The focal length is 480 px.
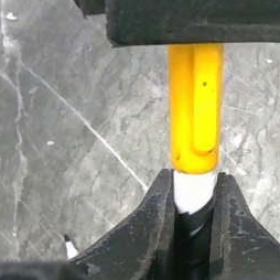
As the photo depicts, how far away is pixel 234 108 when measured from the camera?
0.437 meters

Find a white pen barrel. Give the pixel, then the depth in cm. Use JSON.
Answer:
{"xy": [195, 191], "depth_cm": 10.9}

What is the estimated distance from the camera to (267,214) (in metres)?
0.389

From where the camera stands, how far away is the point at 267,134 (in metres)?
0.424

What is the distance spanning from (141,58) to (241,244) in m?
0.383

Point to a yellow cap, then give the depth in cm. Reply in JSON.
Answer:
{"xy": [195, 107], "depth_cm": 9.5}

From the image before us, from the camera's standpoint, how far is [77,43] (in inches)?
18.17

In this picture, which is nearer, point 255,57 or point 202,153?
point 202,153

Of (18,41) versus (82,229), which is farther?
(18,41)

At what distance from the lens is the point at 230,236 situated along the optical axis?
0.298 ft

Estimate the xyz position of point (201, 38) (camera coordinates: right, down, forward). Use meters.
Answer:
(0.010, -0.017, 0.078)

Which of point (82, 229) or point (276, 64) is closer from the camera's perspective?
point (82, 229)

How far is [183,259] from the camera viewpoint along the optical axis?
9.5cm

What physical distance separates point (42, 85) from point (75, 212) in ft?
0.400

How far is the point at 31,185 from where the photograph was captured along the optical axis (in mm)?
394

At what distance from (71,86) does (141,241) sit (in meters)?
0.359

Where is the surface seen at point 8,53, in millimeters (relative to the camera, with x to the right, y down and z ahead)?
(-115, -78, 452)

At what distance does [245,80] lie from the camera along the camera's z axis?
1.482 ft

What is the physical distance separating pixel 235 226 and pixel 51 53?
0.384m
